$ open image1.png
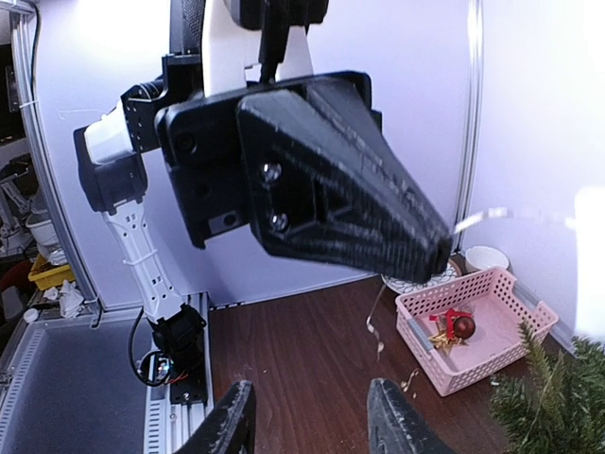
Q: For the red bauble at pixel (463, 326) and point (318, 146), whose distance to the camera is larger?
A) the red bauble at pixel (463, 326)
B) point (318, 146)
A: A
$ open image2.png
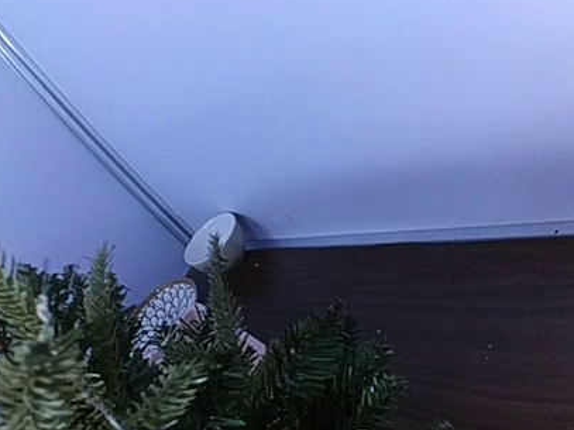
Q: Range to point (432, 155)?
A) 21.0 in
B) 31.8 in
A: A
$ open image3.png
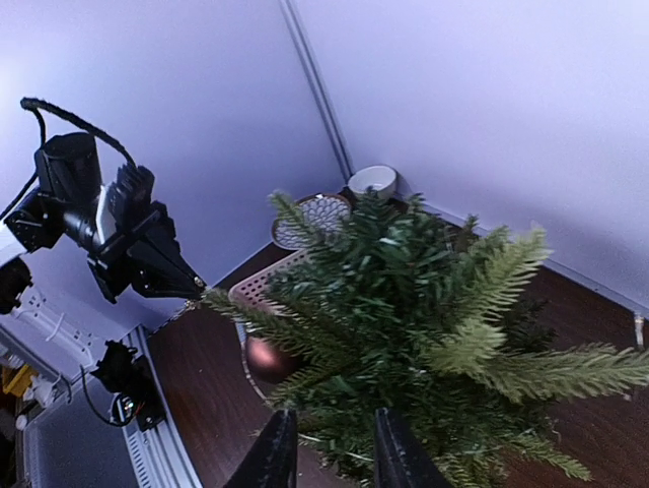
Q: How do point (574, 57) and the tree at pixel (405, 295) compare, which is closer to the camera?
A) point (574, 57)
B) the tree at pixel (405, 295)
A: B
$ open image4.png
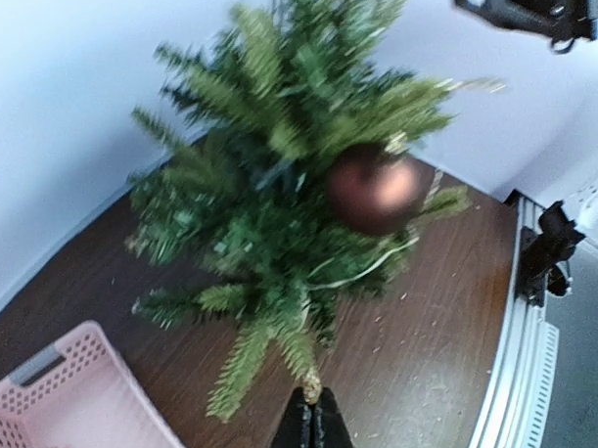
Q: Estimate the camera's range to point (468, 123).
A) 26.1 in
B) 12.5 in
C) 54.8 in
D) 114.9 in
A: A
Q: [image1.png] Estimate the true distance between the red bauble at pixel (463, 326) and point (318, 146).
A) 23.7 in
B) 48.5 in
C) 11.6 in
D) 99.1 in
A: A
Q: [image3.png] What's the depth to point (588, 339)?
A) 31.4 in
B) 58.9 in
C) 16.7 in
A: C
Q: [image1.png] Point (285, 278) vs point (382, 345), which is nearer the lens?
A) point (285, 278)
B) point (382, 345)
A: B
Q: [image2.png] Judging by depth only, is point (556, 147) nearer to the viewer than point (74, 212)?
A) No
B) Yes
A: B
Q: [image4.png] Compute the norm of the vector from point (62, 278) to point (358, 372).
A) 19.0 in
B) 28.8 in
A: A
